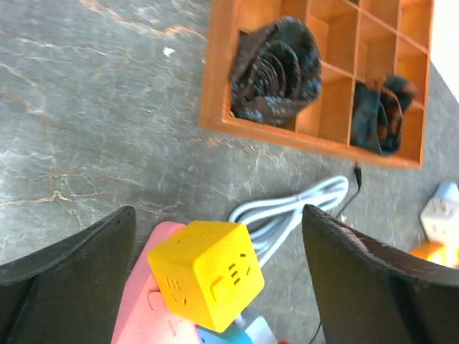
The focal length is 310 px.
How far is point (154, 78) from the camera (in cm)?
28.7
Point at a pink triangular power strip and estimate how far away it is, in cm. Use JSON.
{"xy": [148, 325], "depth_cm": 24.2}
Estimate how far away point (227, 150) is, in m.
0.330
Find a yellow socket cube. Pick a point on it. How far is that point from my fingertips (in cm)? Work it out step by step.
Where the fingertips would meet: pixel (217, 211), depth: about 14.9 cm
Yellow socket cube: pixel (202, 261), depth: about 20.7 cm
Forward = object depth - fingertip depth = 20.7 - 14.9 = 5.8 cm
Right of the fingertips: about -1.1 cm
Down from the fingertips: about 4.1 cm
Distance = sqrt(forward^2 + right^2 + down^2) = sqrt(5.8^2 + (-1.1)^2 + 4.1^2) = 7.2 cm
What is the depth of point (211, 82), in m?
0.297
